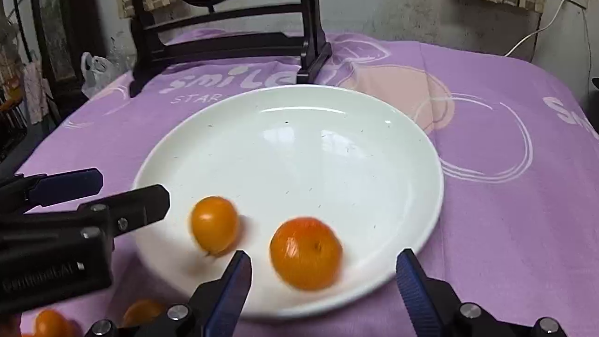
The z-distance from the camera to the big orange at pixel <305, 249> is 156 mm.
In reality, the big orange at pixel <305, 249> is 42 mm wide.
